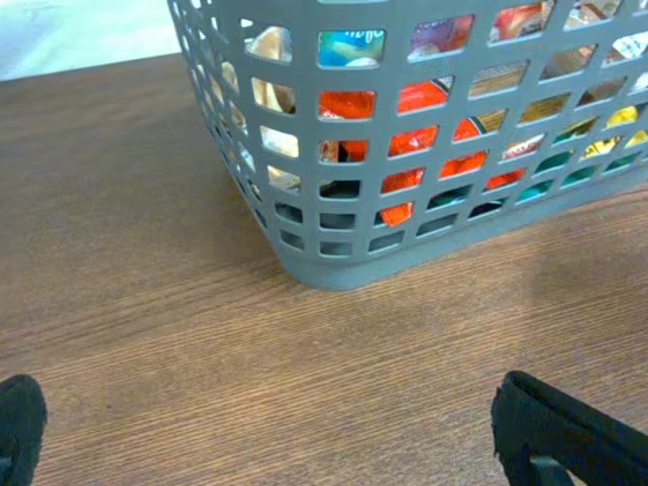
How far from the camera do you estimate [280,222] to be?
0.791 feet

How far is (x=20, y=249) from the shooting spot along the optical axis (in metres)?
0.300

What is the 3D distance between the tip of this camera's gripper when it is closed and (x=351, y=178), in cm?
12.2

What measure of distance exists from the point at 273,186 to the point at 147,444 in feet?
0.471

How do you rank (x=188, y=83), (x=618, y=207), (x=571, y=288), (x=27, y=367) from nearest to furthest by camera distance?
(x=27, y=367) < (x=571, y=288) < (x=618, y=207) < (x=188, y=83)

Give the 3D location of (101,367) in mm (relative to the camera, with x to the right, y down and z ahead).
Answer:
(-127, 72, 239)

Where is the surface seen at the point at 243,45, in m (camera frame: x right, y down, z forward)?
(-0.030, -0.073, 0.160)

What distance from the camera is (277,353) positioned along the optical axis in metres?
0.252

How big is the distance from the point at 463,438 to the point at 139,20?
55.0cm

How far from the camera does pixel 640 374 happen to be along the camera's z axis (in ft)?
0.835

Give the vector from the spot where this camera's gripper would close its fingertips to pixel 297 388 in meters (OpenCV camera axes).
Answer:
(-0.004, 0.045, 0.142)

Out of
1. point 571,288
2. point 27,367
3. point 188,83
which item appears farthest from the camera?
point 188,83

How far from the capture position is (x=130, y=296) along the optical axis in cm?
27.5

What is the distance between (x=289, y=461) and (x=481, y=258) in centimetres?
18.5

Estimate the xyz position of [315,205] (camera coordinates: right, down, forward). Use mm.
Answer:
(-5, -18, 215)

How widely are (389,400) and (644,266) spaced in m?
0.206

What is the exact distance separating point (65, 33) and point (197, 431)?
50.0 cm

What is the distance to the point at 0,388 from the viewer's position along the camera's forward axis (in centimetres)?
7.7

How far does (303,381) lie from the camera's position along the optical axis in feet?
0.789

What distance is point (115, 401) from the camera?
0.226 m

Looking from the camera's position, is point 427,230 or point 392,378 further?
point 427,230

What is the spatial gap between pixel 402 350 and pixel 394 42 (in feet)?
0.555

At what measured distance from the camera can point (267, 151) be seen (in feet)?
0.650

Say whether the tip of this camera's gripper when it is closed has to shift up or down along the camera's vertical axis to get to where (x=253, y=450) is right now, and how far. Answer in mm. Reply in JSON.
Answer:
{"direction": "down", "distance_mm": 68}

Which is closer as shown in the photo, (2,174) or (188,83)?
(2,174)

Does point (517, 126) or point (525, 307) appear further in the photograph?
point (525, 307)

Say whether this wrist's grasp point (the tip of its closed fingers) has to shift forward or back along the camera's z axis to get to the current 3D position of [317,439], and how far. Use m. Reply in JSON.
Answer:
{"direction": "forward", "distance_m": 0.124}
